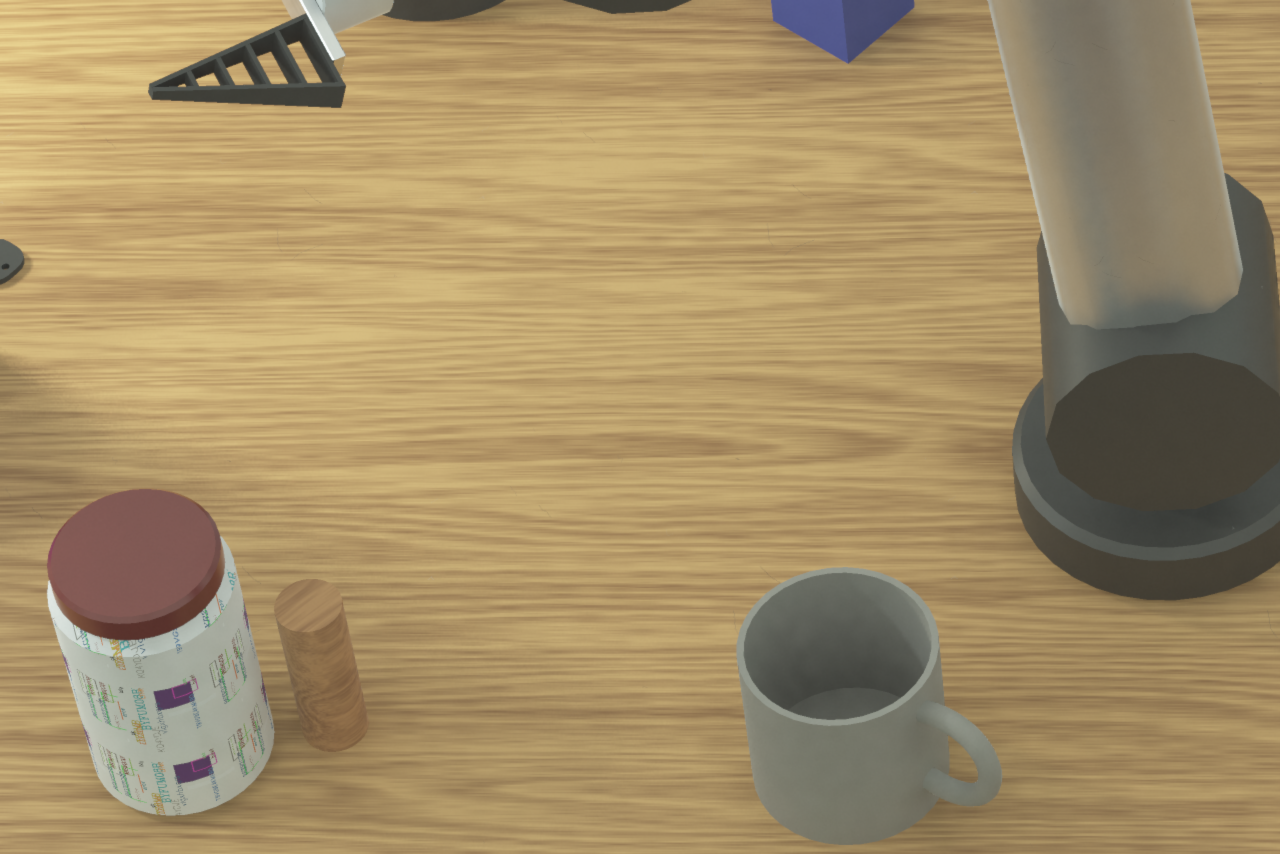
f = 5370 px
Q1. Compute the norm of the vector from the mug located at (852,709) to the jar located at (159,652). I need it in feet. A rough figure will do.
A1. 1 ft

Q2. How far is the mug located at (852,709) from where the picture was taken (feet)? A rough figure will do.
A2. 8 ft

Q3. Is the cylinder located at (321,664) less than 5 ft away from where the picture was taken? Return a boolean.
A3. false

